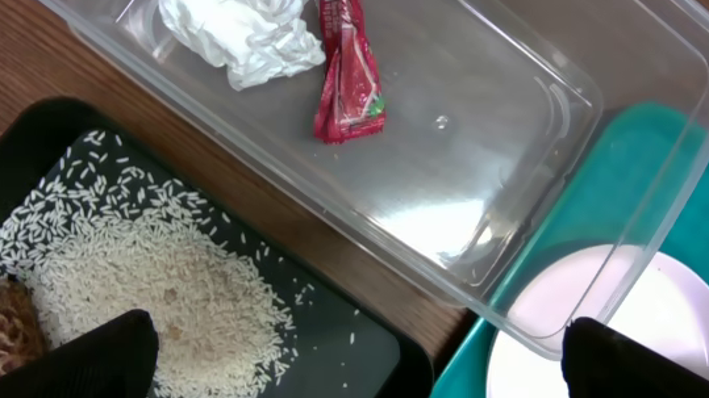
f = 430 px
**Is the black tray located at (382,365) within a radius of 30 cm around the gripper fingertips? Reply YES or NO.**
YES

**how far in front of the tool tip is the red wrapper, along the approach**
About 17 cm.

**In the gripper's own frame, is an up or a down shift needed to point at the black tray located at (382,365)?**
Shift down.

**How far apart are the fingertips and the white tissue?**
Looks like 19 cm.

